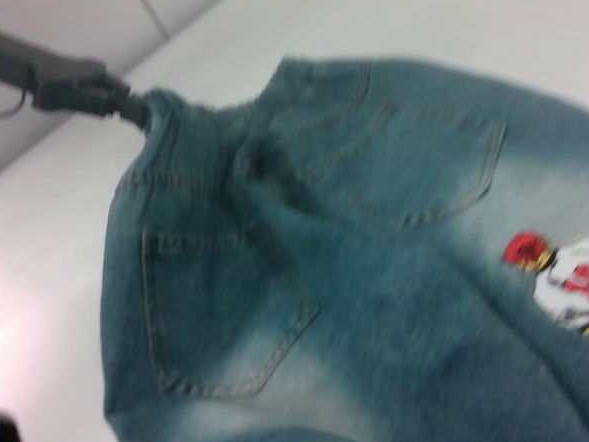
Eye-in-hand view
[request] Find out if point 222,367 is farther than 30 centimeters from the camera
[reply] yes
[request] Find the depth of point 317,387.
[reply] about 36.7 centimeters
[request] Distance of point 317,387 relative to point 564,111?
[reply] about 25.1 centimeters
